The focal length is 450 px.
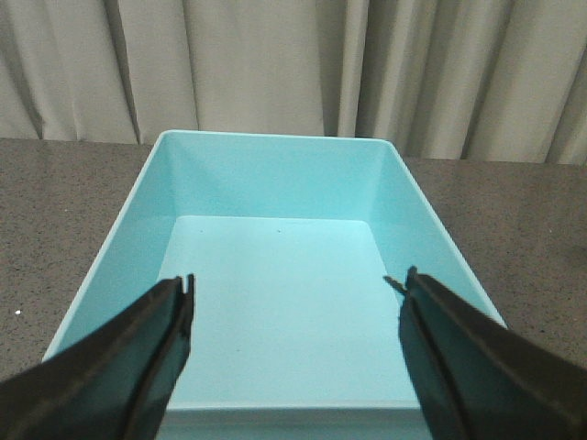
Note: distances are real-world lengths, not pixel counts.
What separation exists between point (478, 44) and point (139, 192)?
1.652 ft

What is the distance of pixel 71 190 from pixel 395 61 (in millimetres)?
459

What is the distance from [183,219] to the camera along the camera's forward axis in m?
0.499

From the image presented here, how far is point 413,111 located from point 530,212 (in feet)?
0.744

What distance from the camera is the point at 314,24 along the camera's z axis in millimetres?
595

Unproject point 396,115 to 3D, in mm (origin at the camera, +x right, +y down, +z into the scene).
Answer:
(155, -127, 682)

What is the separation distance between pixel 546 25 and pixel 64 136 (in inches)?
27.30

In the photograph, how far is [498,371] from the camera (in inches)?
2.81

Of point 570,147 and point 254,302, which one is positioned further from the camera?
point 570,147

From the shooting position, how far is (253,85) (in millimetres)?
636

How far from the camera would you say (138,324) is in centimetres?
8.5

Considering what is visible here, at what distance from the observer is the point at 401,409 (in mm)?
207

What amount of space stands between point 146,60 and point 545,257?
538mm

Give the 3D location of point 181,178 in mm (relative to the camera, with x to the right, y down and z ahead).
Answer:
(-121, -23, 481)

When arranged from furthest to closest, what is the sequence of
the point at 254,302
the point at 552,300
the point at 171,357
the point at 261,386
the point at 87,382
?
1. the point at 552,300
2. the point at 254,302
3. the point at 261,386
4. the point at 171,357
5. the point at 87,382

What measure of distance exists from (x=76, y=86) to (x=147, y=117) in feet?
0.321

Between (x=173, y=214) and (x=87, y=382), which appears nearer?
(x=87, y=382)

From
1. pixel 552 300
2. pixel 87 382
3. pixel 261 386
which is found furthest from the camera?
pixel 552 300

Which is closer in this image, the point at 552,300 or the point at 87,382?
the point at 87,382

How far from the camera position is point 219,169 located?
0.479m

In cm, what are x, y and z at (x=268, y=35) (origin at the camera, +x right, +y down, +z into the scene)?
(-3.4, -21.7, 59.6)

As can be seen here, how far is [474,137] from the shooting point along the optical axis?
725 mm

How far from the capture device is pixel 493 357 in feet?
0.240
